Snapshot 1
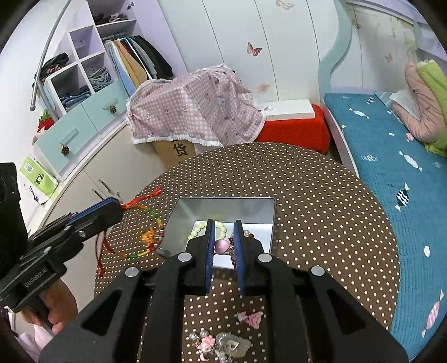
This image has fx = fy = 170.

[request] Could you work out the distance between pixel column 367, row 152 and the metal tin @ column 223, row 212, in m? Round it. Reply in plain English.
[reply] A straight line from pixel column 367, row 152 to the metal tin @ column 223, row 212 would be 0.80 m long.
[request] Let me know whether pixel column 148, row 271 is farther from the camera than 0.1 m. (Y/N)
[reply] N
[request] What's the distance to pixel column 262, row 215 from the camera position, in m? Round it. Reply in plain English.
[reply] The camera sees pixel column 262, row 215 at a depth of 0.23 m.
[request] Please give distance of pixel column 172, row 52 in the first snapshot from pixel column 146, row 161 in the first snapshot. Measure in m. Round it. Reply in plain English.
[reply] A string stretched from pixel column 172, row 52 in the first snapshot to pixel column 146, row 161 in the first snapshot would measure 0.98 m.
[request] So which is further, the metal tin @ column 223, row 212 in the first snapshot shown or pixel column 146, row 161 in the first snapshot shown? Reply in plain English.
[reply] In terms of distance to the camera, between the metal tin @ column 223, row 212 in the first snapshot shown and pixel column 146, row 161 in the first snapshot shown the larger belongs to pixel column 146, row 161 in the first snapshot shown.
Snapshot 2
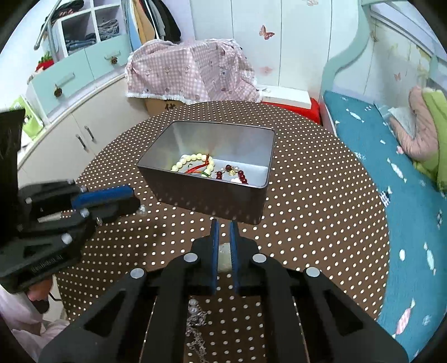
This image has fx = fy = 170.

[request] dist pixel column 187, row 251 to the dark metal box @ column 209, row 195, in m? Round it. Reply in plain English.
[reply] A string stretched from pixel column 187, row 251 to the dark metal box @ column 209, row 195 would measure 0.07 m.
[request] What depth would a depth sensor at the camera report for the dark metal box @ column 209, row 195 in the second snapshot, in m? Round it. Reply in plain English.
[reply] The dark metal box @ column 209, row 195 in the second snapshot has a depth from the camera of 0.17 m.
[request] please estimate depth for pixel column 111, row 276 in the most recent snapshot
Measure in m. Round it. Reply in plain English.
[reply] The z-distance from the camera to pixel column 111, row 276 in the most recent snapshot is 0.15 m.
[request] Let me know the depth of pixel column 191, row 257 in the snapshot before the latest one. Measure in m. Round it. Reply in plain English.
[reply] From where the picture was taken, pixel column 191, row 257 in the snapshot before the latest one is about 0.08 m away.
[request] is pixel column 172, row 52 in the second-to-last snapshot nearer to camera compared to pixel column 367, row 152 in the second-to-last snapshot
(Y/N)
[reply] N
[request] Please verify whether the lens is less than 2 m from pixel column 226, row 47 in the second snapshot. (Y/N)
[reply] Y
